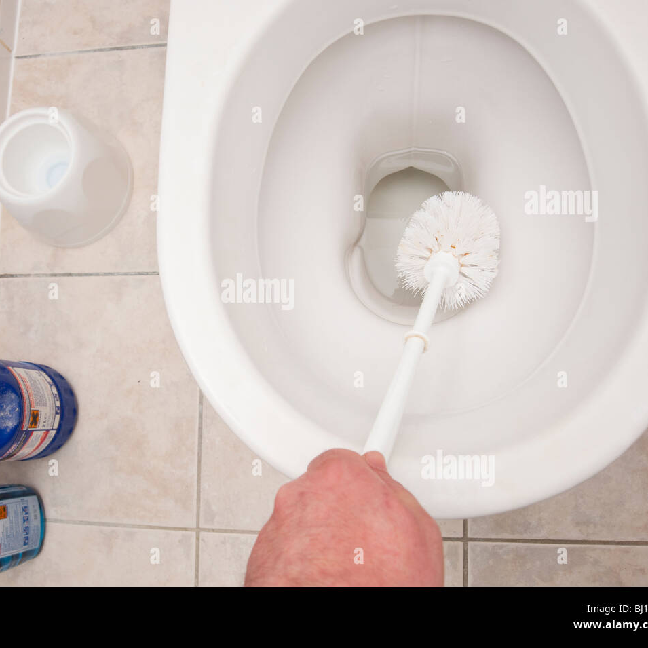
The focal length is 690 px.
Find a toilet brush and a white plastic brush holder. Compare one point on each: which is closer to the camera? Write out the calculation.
Toilet brush: pixel (442, 279), depth ≈ 48.1 cm
White plastic brush holder: pixel (60, 176), depth ≈ 66.9 cm
Depths: 48.1 < 66.9
Closer: toilet brush
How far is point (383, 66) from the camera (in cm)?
52.8
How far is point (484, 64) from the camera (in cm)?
51.4
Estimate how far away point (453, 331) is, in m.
0.503
